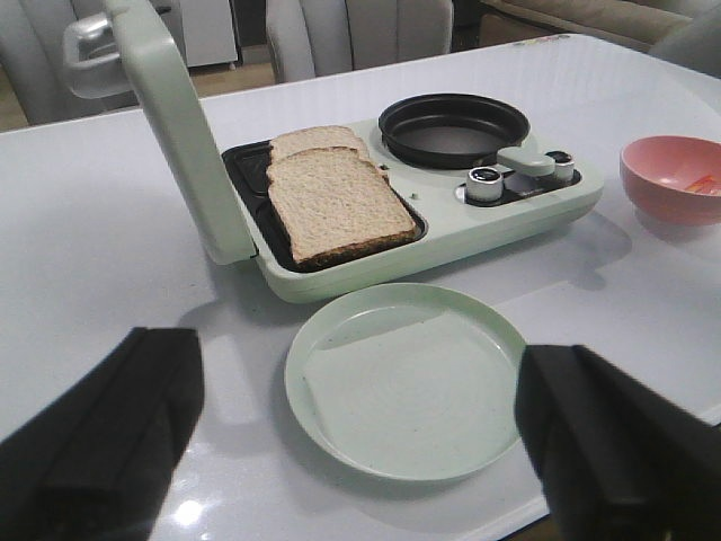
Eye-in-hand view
Find which of the bread at 339,211 and the pink bowl lies farther from the camera.
1: the bread 2: the pink bowl
2: the pink bowl

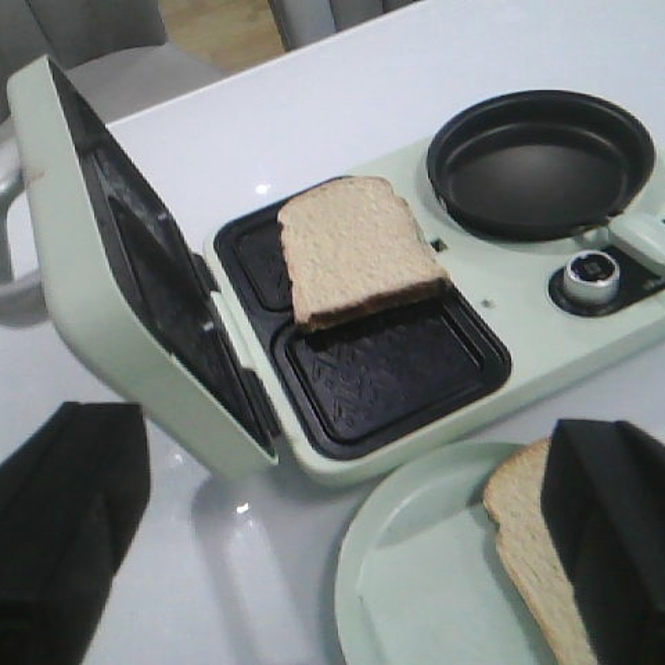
Find which of the bread at 359,256 and the green plate lies farther from the camera.
1: the green plate 2: the bread
2: the bread

